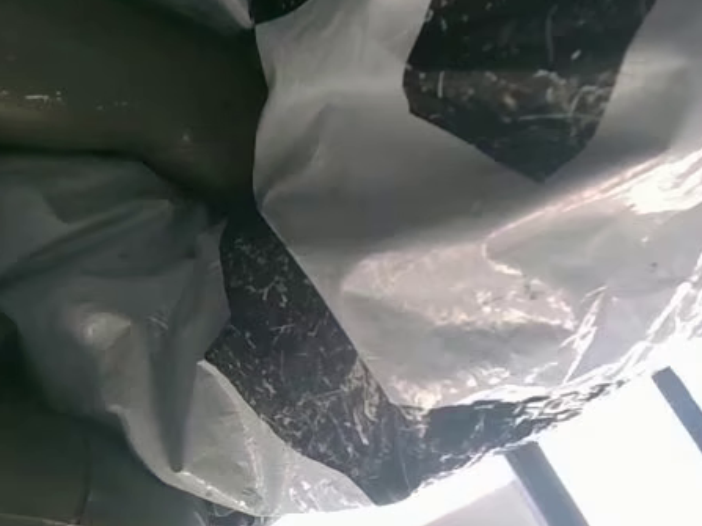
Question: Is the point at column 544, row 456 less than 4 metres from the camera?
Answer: Yep

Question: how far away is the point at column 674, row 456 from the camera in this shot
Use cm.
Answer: 264.7 centimetres

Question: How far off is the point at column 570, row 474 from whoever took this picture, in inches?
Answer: 107.8 inches

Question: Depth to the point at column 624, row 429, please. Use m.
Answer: 2.719 metres

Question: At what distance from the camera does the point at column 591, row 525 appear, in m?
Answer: 2.679 metres

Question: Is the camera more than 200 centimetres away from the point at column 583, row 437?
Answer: Yep

